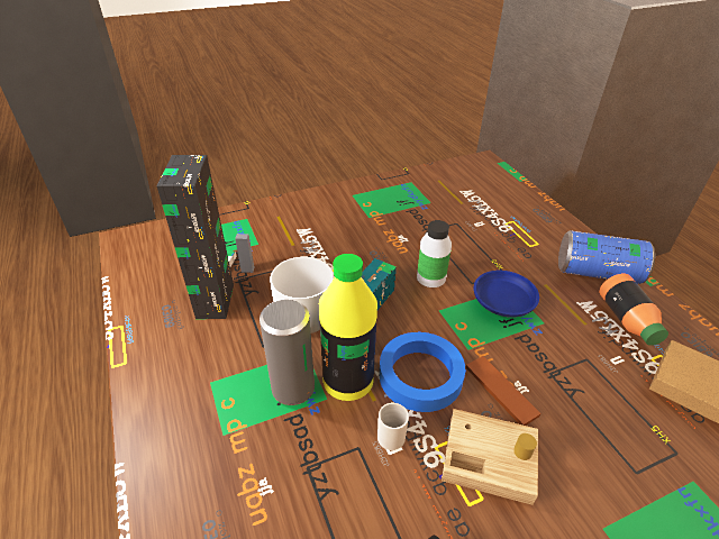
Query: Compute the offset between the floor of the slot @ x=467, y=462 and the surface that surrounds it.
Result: 2.0 cm.
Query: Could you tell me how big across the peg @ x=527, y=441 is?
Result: 1.9 cm.
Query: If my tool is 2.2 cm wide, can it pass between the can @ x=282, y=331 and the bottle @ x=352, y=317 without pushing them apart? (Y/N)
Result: N.
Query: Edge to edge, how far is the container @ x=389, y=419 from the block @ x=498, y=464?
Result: 4.7 cm.
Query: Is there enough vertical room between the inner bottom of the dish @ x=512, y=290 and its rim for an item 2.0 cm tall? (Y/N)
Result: N.
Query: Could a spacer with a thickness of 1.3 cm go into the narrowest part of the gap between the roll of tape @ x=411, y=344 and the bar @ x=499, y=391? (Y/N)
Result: N.
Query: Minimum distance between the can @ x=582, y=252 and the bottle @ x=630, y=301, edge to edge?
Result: 1.2 cm.
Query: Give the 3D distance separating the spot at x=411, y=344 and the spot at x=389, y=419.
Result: 11.4 cm.
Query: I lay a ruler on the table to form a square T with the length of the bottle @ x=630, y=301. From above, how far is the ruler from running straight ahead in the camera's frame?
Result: 80°.
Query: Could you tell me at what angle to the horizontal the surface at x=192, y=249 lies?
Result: 90°.
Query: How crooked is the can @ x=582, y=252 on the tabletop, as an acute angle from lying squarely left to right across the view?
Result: 13°.
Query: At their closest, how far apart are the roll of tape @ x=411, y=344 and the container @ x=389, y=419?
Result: 2.7 cm.
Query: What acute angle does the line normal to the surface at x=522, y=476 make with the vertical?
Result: 0°.
